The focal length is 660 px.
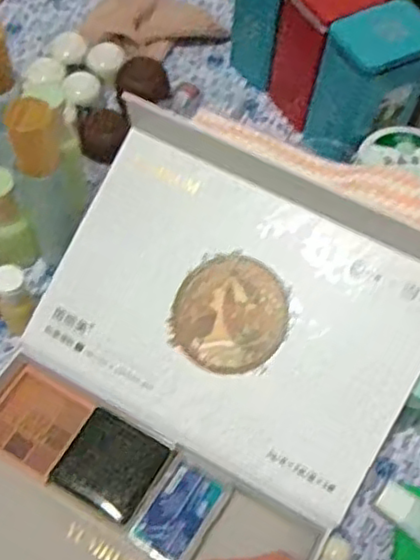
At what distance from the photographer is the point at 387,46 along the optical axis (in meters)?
0.597

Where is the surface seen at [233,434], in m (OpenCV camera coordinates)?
(0.018, 0.116, 0.490)

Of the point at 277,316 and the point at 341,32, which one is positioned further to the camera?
the point at 341,32

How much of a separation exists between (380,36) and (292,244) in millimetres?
218

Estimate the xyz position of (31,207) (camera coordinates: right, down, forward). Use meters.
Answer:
(-0.156, -0.063, 0.578)

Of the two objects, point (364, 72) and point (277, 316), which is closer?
point (277, 316)

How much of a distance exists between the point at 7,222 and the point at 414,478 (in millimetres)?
402

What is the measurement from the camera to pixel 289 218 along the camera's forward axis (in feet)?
1.685

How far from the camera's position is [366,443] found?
18.67 inches

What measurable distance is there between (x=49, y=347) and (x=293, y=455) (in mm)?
209

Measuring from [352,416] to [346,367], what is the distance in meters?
0.036

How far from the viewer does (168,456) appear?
0.501 m

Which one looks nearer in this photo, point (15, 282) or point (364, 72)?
point (15, 282)

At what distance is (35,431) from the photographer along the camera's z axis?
51.6 centimetres

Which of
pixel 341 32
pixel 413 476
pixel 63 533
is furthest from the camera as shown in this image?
pixel 341 32

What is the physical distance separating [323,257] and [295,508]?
0.611 feet

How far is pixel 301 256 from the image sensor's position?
1.655ft

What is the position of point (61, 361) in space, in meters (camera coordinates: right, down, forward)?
(-0.119, 0.066, 0.523)

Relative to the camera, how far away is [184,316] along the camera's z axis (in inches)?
20.02

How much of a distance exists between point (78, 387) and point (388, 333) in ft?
0.792

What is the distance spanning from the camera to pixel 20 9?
80.2 centimetres

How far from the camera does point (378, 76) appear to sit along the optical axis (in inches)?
24.12

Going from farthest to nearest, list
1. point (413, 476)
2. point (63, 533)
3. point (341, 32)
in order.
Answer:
point (341, 32), point (413, 476), point (63, 533)
